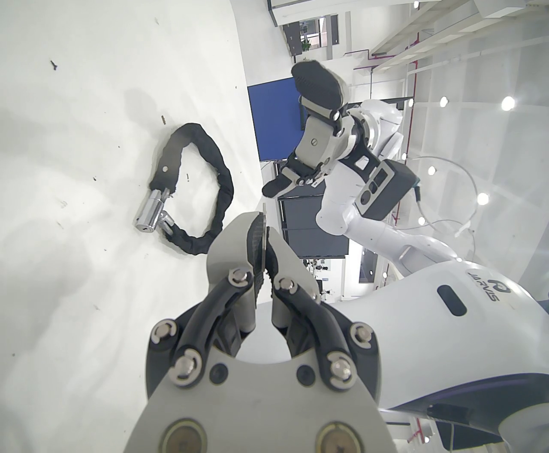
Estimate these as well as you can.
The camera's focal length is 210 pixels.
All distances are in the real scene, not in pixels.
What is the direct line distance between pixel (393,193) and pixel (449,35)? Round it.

Around 716cm

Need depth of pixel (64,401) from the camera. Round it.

Around 13cm

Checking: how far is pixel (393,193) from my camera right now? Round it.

Around 22cm

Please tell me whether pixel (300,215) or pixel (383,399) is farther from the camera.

Pixel (300,215)

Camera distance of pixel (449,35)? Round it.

Around 407cm

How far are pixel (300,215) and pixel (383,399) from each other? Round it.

Around 436cm

